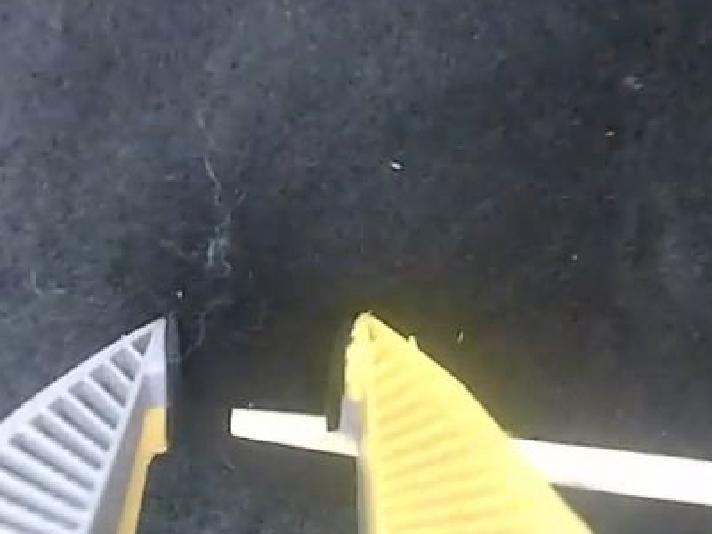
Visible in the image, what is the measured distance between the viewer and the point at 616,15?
0.304ft

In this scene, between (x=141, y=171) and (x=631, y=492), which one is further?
(x=631, y=492)

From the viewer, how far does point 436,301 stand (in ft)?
0.340

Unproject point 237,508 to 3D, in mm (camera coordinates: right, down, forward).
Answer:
(-17, 34, 112)

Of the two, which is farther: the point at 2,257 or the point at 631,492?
the point at 631,492

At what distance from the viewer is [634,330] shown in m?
0.109

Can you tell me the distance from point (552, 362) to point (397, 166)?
0.113ft

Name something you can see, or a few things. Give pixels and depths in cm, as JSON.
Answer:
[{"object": "lone stick", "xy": [670, 474], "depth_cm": 11.8}]

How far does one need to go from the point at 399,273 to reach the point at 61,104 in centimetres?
4.5

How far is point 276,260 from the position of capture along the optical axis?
0.099 metres

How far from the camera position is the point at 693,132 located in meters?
0.099

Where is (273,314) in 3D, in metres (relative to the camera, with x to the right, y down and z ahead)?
(-0.010, 0.006, 0.101)

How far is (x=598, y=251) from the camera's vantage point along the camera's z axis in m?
0.104

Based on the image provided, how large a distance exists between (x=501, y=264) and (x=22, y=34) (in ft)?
0.206

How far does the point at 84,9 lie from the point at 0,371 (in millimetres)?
47

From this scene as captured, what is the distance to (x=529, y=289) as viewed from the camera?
105 millimetres

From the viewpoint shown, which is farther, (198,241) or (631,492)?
(631,492)

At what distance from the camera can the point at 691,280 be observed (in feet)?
0.351
